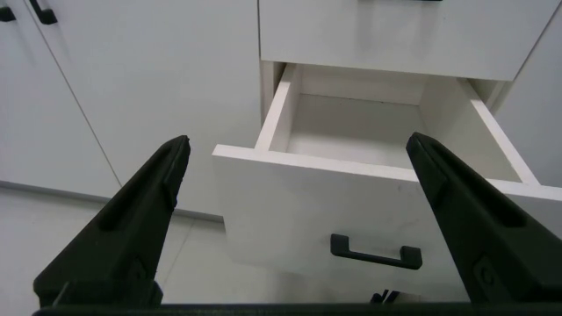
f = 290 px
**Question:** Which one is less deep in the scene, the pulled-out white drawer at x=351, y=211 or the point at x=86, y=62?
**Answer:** pulled-out white drawer at x=351, y=211

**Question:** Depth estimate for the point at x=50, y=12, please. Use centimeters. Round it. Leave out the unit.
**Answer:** 45

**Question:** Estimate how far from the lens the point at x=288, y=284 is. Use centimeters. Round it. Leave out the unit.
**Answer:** 70

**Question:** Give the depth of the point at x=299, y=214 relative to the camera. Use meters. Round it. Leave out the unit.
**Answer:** 0.32

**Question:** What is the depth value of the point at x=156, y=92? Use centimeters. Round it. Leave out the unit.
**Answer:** 52

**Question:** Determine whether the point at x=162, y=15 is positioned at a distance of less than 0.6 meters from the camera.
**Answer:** Yes

